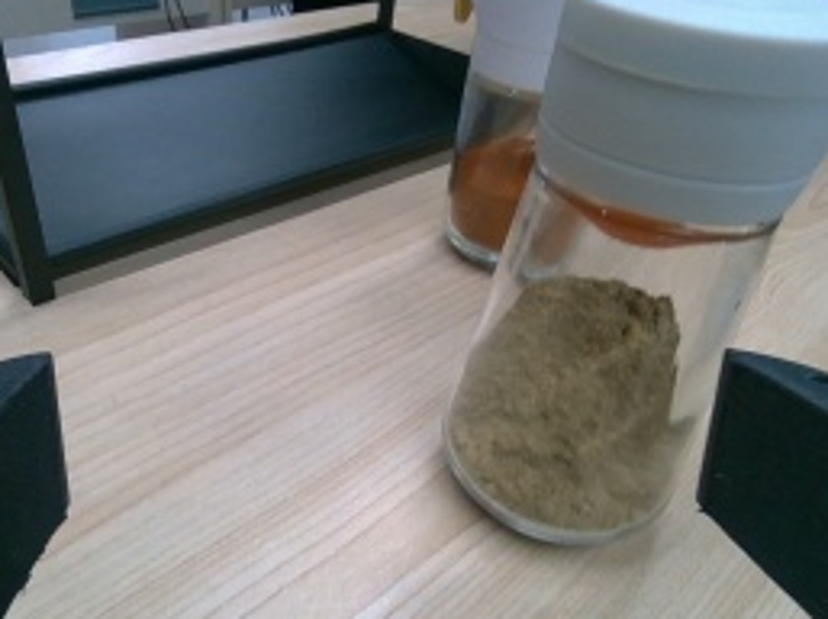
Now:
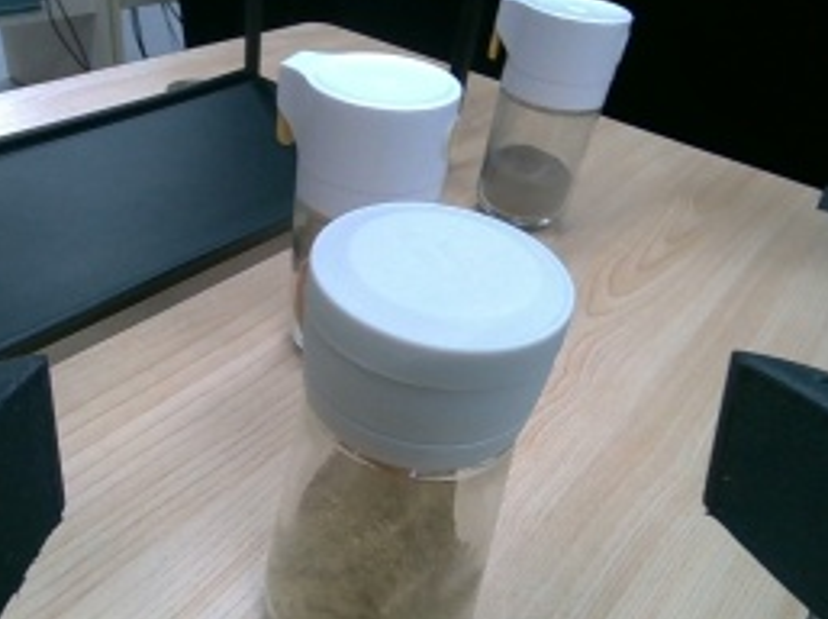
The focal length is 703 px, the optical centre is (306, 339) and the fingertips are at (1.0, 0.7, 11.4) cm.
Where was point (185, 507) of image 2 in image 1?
[346, 373]
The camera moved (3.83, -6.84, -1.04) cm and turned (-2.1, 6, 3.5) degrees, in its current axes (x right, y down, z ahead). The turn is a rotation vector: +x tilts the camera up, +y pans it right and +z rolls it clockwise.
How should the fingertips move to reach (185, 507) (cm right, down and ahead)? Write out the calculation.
Same point in image 1: (346, 373)
Lens distortion: small
With the camera's turn undone = (346, 373) rotated by (2.1, -6, -3.5) degrees = (274, 347)
Disparity in y = 347 - 507 = -160 px
Pixels from centre = 347 - 339 = 8 px
Depth = (focal length * move down - pixels from centre * move ahead) / disparity = (703 * (-6.84) - 8 * (-1.04)) / (-160) = (-4808.52 - (-8.32)) / (-160) = -4800.2 / (-160) = 30.0 cm
Right of the camera = (x - centre x) * depth / focal length = (185 - 306) * 30.0 / 703 = -5.2 cm
Down from the camera = (y - centre y) * depth / focal length = (507 - 339) * 30.0 / 703 = 7.2 cm
Offset = (right, down, depth) - fingertips = (-5.2, 7.2, 30.0) - (1.0, 0.7, 11.4) = (-6.2, 6.5, 18.6) cm
If I closed now, would that point be between the fingertips? no
